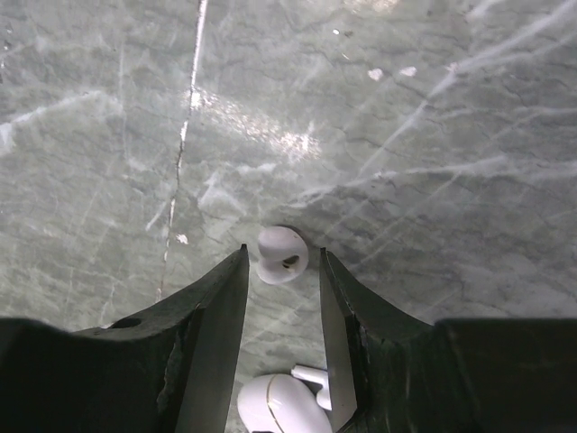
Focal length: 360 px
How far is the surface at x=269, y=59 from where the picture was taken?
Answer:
131 millimeters
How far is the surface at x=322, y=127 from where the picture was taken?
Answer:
134 millimeters
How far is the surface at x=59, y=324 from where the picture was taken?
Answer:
263 millimeters
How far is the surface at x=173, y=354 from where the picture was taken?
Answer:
63 millimeters
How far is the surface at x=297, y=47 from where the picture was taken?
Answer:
126 millimeters
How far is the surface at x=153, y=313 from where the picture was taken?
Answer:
82 millimeters
